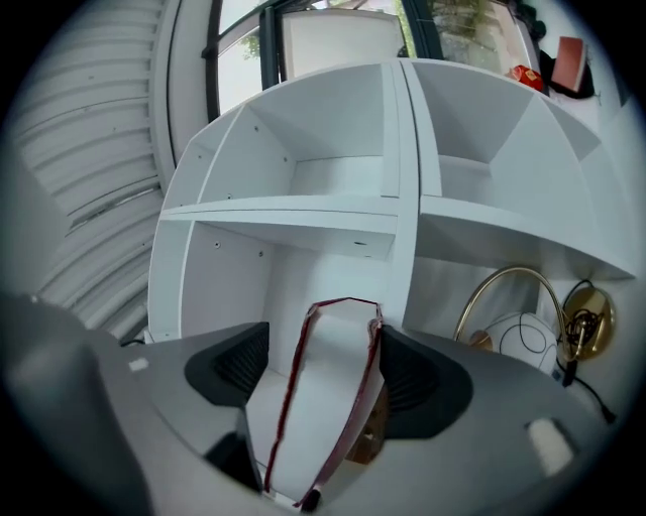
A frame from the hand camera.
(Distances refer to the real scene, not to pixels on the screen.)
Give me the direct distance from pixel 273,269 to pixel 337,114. 426 millimetres
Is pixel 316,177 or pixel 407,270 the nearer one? pixel 407,270
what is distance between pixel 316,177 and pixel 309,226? 355 millimetres
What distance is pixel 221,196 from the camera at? 257 millimetres
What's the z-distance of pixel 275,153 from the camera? 365 millimetres
